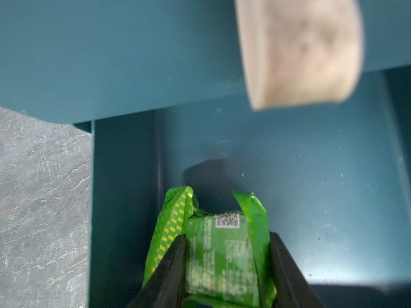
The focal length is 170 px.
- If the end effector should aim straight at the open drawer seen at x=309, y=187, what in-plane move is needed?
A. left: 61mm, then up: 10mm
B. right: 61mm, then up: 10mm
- B
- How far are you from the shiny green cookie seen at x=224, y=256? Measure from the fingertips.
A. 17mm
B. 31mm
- A
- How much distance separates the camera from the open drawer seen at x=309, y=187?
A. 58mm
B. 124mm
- B
